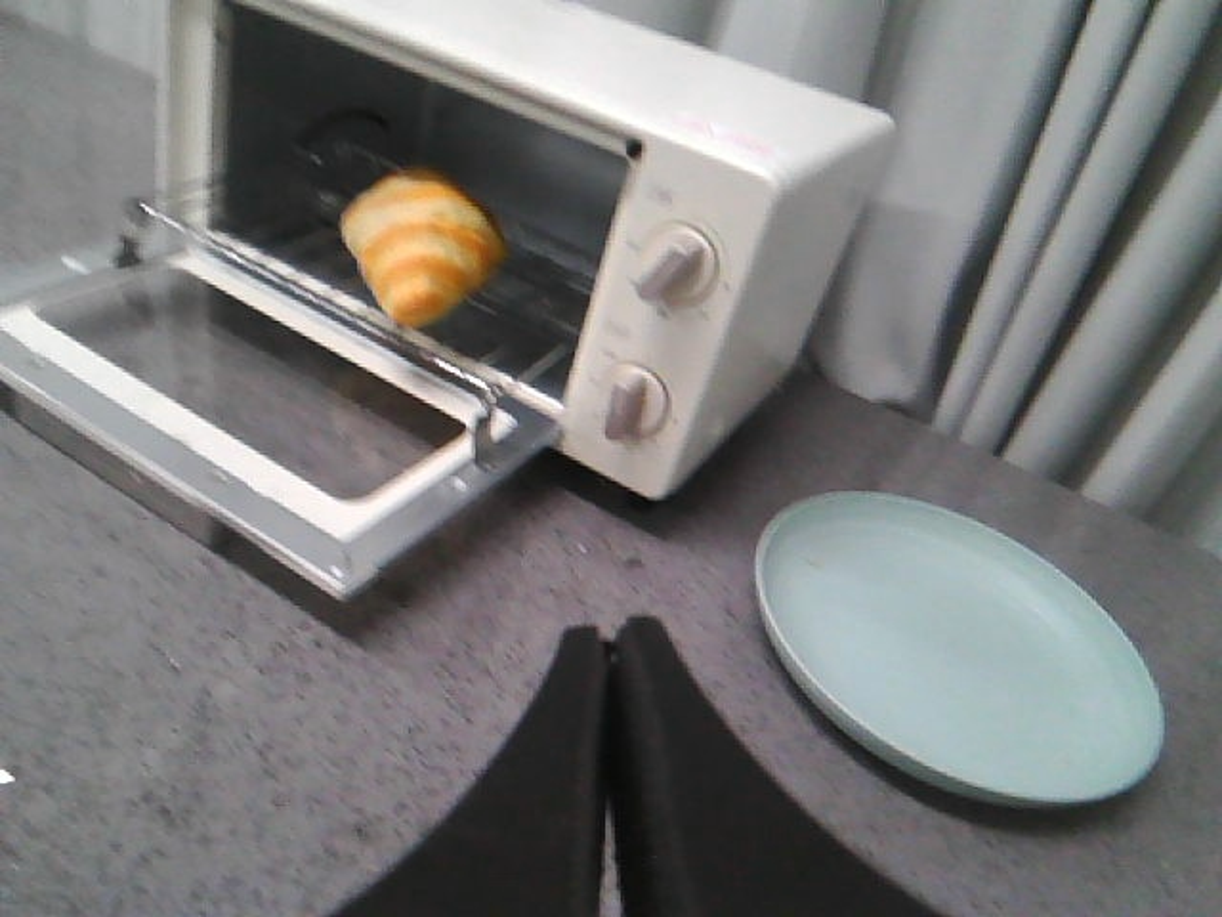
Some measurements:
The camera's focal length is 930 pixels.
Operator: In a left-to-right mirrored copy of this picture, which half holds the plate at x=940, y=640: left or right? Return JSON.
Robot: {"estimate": "left"}
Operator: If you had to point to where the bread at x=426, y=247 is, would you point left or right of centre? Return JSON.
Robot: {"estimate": "left"}
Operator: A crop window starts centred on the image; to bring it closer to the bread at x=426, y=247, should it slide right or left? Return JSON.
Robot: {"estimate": "left"}
